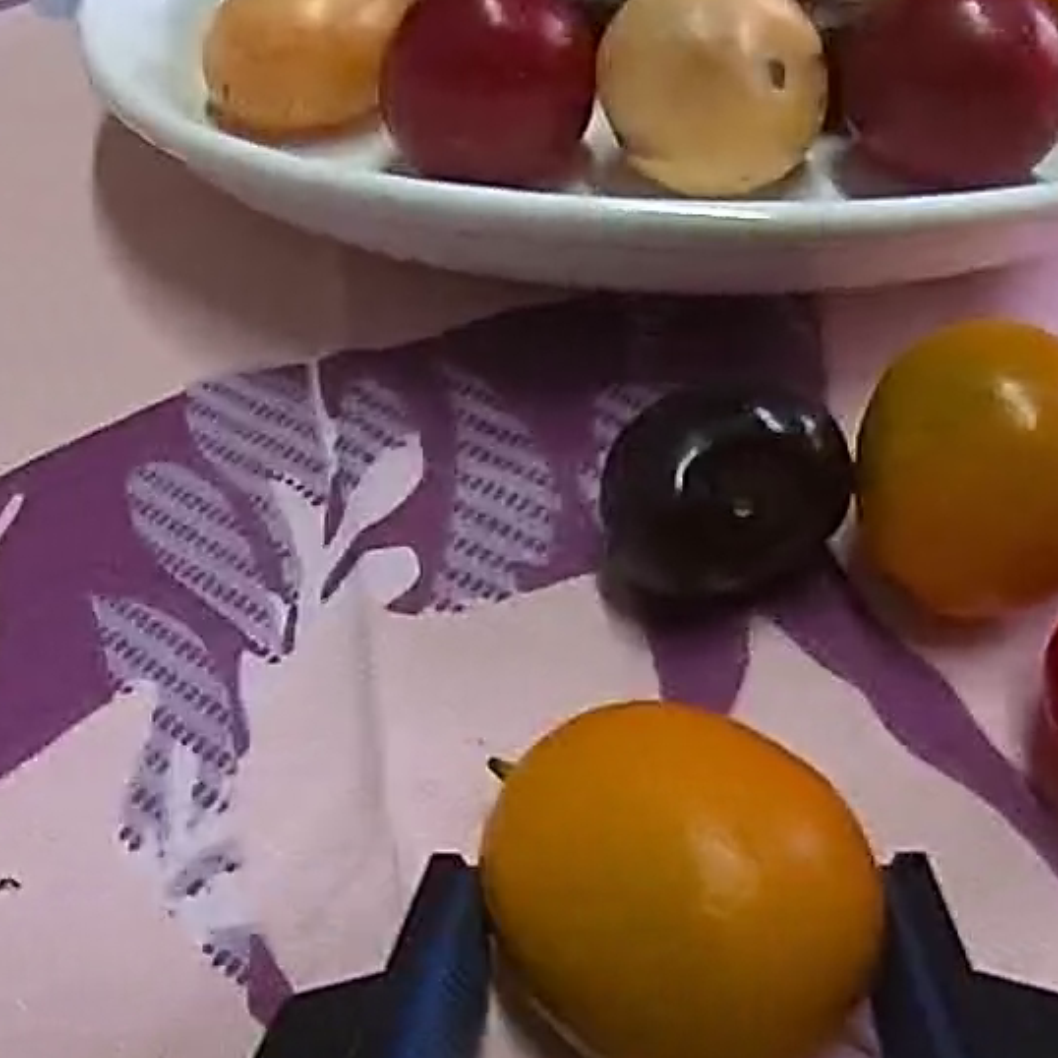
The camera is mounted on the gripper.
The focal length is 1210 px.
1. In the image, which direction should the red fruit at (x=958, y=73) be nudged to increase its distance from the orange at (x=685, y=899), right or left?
right
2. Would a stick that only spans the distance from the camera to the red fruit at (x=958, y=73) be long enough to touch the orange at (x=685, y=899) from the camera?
yes
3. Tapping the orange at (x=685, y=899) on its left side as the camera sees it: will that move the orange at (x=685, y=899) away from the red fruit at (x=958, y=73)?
no
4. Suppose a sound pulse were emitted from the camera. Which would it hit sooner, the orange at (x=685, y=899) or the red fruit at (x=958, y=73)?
the orange
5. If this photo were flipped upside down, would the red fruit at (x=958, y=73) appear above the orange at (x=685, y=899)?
no
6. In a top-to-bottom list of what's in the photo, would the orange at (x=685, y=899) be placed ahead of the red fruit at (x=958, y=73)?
no
